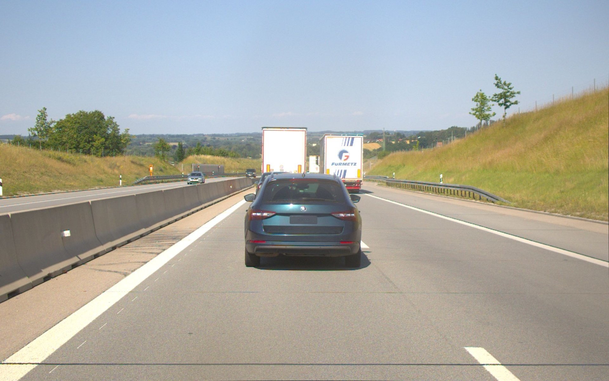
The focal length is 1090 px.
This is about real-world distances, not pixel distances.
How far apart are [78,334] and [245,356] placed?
6.54 ft

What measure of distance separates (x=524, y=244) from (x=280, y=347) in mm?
14188

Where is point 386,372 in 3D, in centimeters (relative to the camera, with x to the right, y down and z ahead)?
(63, 139, 817)

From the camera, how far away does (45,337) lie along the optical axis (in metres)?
9.64

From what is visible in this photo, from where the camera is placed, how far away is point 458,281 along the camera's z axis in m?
14.9

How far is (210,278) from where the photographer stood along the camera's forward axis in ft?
49.2

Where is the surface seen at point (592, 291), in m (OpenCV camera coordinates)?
(3.67, 1.31, 13.75)

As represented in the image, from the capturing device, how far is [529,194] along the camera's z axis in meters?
47.6

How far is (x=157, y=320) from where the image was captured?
1085 centimetres

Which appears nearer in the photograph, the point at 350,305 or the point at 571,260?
the point at 350,305

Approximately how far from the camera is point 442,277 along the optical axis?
612 inches

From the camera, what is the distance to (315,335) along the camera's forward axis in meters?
9.93

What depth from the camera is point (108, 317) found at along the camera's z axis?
11.0 meters

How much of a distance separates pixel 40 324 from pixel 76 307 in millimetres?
1385

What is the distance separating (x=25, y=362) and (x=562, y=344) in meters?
4.59

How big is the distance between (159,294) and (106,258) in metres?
5.83

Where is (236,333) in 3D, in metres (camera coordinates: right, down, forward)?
(-0.60, 1.34, 9.96)

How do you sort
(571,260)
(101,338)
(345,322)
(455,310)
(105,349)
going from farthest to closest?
(571,260)
(455,310)
(345,322)
(101,338)
(105,349)

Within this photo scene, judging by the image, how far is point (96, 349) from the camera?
358 inches

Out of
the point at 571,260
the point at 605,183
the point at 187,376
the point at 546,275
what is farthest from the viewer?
the point at 605,183

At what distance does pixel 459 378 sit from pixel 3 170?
73524mm

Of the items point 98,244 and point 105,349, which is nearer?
point 105,349

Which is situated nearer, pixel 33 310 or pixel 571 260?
pixel 33 310
